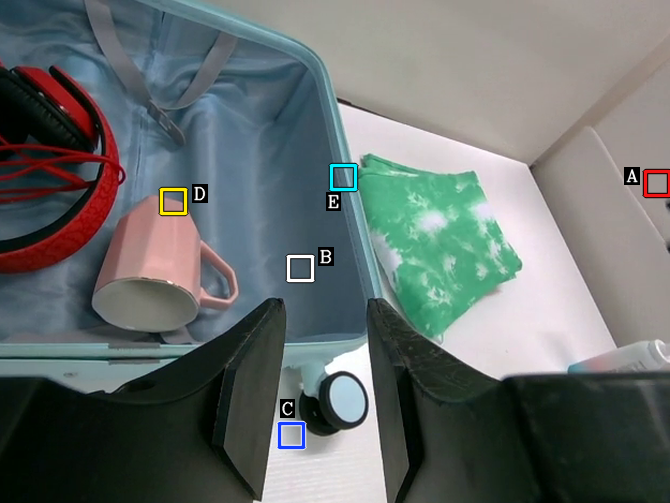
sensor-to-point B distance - 48.1 cm
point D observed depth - 40.8 cm
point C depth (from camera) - 41.1 cm
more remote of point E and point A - point A
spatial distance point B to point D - 15.5 cm
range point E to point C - 27.6 cm
